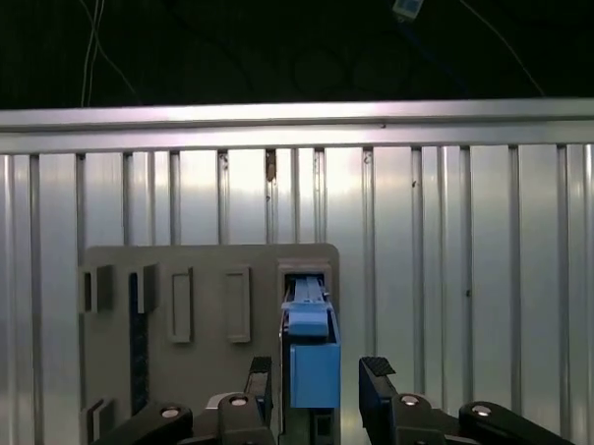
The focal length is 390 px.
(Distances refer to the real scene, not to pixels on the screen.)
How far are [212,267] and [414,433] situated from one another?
9.40 inches

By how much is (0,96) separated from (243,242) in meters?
1.19

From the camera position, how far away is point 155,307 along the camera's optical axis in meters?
0.31

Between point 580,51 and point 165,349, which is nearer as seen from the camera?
point 165,349

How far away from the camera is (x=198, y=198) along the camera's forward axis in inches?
12.72

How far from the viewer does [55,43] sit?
3.649ft

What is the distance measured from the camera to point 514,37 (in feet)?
3.64

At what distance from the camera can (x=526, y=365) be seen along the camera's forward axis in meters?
0.32

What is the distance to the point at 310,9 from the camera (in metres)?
1.10

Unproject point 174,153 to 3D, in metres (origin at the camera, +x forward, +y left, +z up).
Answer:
(0.326, 0.103, 0.058)

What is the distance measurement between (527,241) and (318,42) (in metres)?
0.95

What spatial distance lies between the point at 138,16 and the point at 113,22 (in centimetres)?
7.4

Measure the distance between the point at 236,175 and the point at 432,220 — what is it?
0.17m

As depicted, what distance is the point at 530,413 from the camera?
321mm

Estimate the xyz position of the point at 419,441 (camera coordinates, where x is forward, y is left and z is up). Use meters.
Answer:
(0.092, -0.029, -0.052)

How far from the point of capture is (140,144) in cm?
32.3

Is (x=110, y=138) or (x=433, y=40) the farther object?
(x=433, y=40)

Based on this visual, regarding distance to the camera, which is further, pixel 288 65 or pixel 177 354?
pixel 288 65

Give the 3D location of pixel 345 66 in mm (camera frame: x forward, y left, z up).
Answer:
(1100, -137, 441)

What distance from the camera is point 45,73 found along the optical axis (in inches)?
43.67

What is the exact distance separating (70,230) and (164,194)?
86mm
